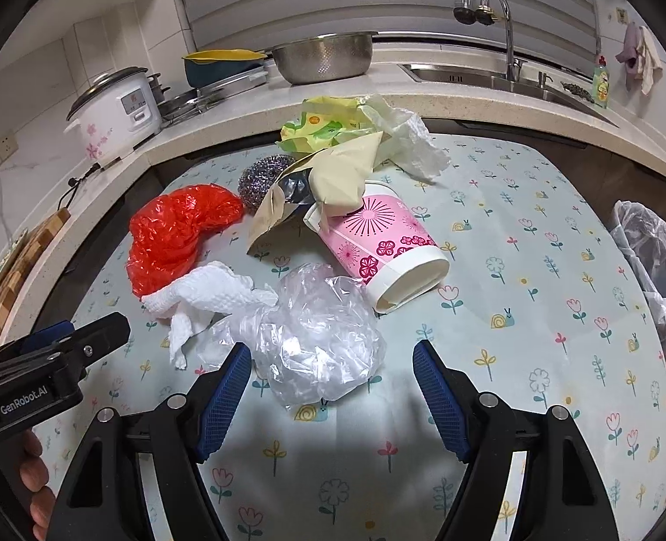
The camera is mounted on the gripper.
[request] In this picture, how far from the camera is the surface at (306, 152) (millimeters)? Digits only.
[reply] 291
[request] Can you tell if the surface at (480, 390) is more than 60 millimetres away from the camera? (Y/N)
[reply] Y
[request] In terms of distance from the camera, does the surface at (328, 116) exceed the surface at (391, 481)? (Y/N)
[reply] Y
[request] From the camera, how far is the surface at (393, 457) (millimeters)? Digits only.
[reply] 115
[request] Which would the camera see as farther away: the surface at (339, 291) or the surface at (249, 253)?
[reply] surface at (249, 253)
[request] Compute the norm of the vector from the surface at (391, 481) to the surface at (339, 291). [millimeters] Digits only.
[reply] 110
